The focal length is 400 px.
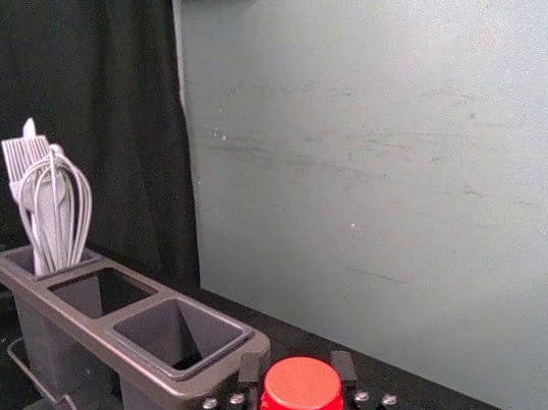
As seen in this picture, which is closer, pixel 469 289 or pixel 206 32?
pixel 469 289

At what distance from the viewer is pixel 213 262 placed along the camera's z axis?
102.0 cm

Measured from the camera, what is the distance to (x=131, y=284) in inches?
10.70

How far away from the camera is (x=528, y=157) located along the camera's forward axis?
566mm

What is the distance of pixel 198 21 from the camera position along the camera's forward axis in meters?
0.86

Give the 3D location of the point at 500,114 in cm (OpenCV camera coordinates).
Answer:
(32.1, -12.8, 57.3)

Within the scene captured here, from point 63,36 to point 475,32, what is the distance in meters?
0.71

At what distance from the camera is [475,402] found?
378 millimetres

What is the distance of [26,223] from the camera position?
0.30 metres

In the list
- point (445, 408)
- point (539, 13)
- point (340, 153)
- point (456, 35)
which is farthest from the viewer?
point (340, 153)

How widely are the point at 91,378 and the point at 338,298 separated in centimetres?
57.6

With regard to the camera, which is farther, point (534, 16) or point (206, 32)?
point (206, 32)

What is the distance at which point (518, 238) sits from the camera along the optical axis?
0.60 metres

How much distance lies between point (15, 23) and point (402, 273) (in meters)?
0.83

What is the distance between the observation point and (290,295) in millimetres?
891

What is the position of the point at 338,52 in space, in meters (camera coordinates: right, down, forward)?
(0.110, -0.260, 0.693)

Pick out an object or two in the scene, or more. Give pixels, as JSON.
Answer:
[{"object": "cap", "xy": [302, 394]}]

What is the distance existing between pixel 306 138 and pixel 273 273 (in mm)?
317
